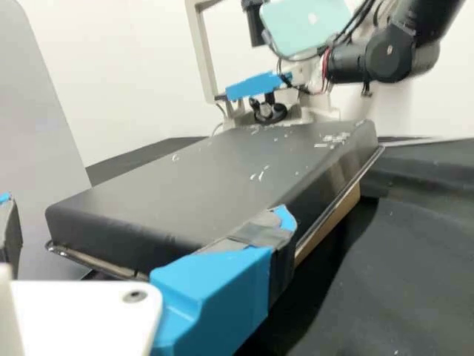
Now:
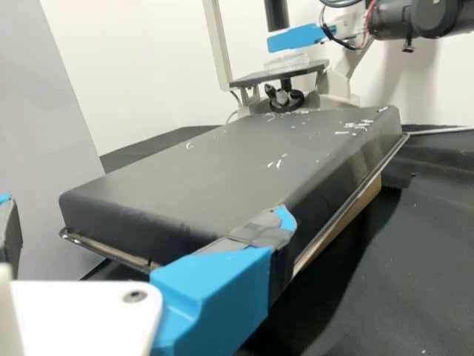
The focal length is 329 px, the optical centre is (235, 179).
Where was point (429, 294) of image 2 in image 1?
[403, 299]
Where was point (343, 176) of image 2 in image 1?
[321, 188]
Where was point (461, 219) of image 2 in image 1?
[433, 227]
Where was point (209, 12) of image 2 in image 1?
[194, 29]
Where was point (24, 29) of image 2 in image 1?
[13, 46]
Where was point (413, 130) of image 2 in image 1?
[389, 142]
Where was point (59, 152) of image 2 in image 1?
[46, 165]
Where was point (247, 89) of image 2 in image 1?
[232, 102]
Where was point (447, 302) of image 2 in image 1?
[419, 306]
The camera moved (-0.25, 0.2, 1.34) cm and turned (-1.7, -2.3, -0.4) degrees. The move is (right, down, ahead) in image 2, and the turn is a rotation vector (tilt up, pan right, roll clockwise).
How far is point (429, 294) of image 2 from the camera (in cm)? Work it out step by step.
In image 1: (403, 299)
Lens distortion: small
Corrected for the turn = (403, 299) rotated by (1.7, 2.3, 0.4) degrees = (417, 292)
Shift in x = 417 - 429 = -12 px
Pixels from centre = 417 - 235 = 182 px
Depth = (focal length × move right - pixels from centre × move ahead) / shift = (329 × (-0.25) - 182 × 1.34) / (-12) = (-82.25 - 243.88) / (-12) = -326.13 / (-12) = 27.2 cm
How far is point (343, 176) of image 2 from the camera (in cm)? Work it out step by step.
In image 1: (321, 188)
Lens distortion: small
Corrected for the turn = (321, 188) rotated by (1.7, 2.3, 0.4) degrees = (335, 179)
Shift in x = 335 - 343 = -8 px, too small to triangulate
Depth by eye ≈ 30.6 cm
